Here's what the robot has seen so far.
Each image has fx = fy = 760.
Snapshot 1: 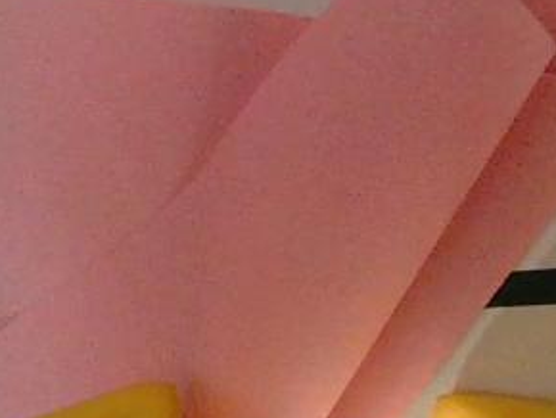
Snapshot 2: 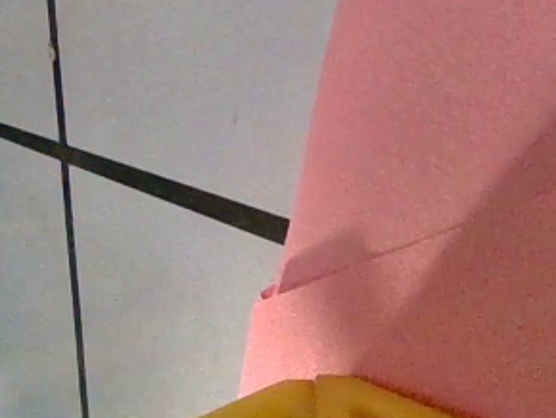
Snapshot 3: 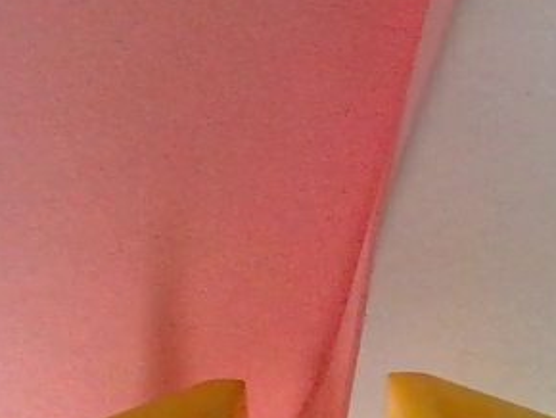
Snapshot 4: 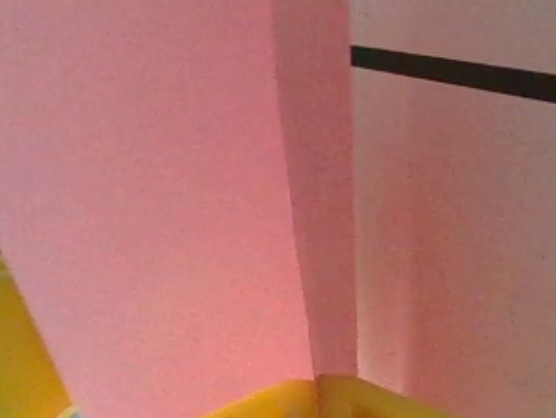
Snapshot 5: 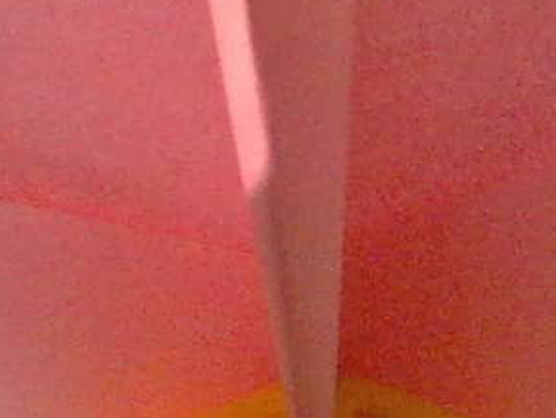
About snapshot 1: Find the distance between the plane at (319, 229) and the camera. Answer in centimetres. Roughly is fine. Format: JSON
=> {"answer_cm": 8}
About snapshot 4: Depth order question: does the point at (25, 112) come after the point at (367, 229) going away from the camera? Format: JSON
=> {"answer": false}
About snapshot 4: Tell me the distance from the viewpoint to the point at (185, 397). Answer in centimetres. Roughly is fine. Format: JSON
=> {"answer_cm": 12}
